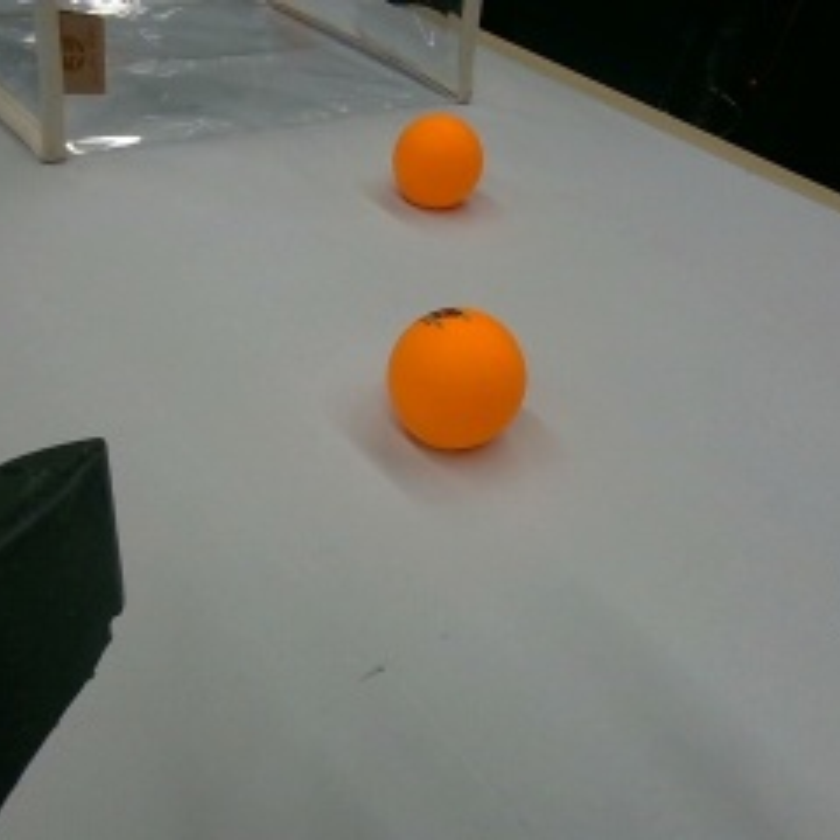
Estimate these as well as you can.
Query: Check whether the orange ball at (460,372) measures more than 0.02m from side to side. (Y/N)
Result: Y.
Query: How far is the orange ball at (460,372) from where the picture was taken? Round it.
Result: 0.20m.
